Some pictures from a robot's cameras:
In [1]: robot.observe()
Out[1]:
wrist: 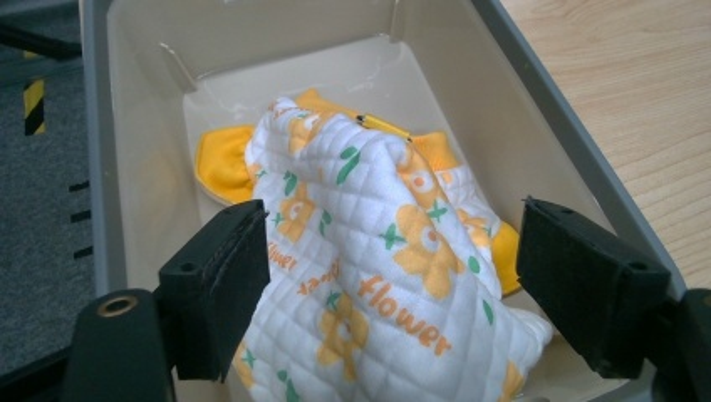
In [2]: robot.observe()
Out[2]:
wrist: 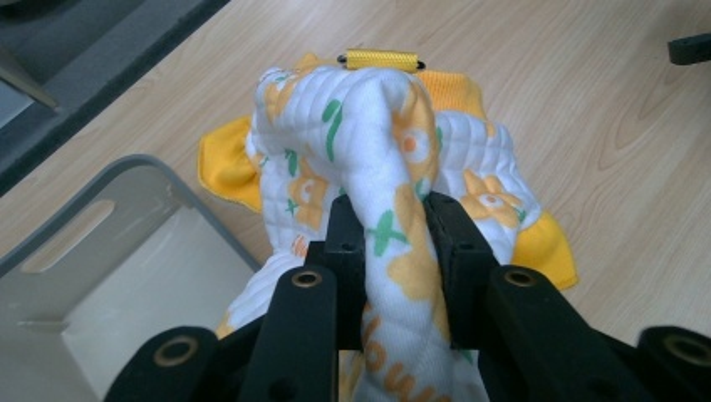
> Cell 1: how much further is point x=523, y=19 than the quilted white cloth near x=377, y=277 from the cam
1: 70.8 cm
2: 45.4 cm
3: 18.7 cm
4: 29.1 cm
3
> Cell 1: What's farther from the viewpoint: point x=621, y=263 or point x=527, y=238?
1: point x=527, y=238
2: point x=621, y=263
1
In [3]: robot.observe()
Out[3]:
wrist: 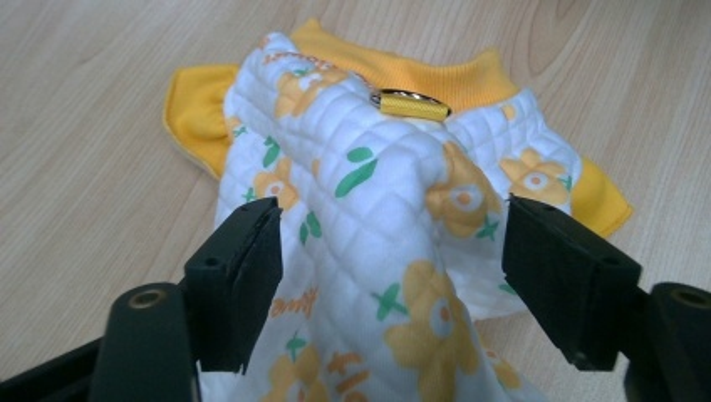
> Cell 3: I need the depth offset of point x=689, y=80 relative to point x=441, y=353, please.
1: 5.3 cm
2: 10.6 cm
2
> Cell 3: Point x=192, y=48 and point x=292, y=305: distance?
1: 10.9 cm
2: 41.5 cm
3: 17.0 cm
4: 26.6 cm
3
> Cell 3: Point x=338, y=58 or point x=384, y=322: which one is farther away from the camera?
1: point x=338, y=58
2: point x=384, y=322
1
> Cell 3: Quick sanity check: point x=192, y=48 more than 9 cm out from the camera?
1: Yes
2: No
1
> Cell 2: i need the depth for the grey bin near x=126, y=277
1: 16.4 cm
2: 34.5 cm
2
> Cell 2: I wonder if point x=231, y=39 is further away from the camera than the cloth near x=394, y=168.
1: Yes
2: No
1
